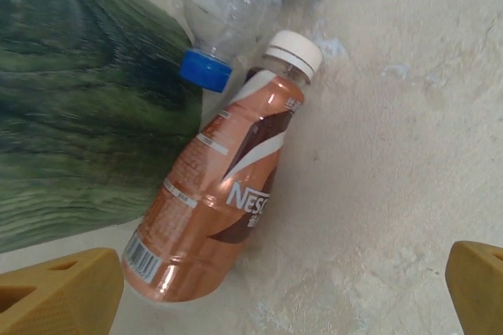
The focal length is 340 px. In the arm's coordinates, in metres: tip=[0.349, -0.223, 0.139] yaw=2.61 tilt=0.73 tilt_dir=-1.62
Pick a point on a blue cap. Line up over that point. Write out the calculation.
Blue cap: at (207, 72)
Spot straight below the gripper: (356, 225)
Gap right in the picture ≈ -0.076 m
Gap up in the picture ≈ 0.089 m
Picture right, in the arm's axes = (cos(yaw), sin(yaw)) = (cos(2.61), sin(2.61)) = (-0.862, 0.507)
Picture up, in the arm's axes = (-sin(yaw), cos(yaw)) = (-0.507, -0.862)
Move = gap right · picture right + gap up · picture up = -0.076 · (-0.862, 0.507) + 0.089 · (-0.507, -0.862) = (0.020, -0.115) m
Goal = tip + move = (0.349, -0.223) + (0.020, -0.115) = (0.369, -0.338) m
Length of the move = √(0.020² + (-0.115)²) = 0.117 m
Lined up before moving (within 0.02 m)? 0.117 ≥ 0.02, so no
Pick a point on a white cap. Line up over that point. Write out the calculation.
White cap: at (290, 47)
Spot straight below the gripper: (356, 225)
Gap right in the picture ≈ -0.026 m
Gap up in the picture ≈ 0.100 m
Picture right, in the arm's axes = (cos(yaw), sin(yaw)) = (cos(2.61), sin(2.61)) = (-0.862, 0.507)
Picture up, in the arm's axes = (-sin(yaw), cos(yaw)) = (-0.507, -0.862)
Move = gap right · picture right + gap up · picture up = -0.026 · (-0.862, 0.507) + 0.100 · (-0.507, -0.862) = (-0.028, -0.099) m
Goal = tip + move = (0.349, -0.223) + (-0.028, -0.099) = (0.321, -0.322) m
Length of the move = √((-0.028)² + (-0.099)²) = 0.103 m
Lined up before moving (within 0.02 m)? 0.103 ≥ 0.02, so no
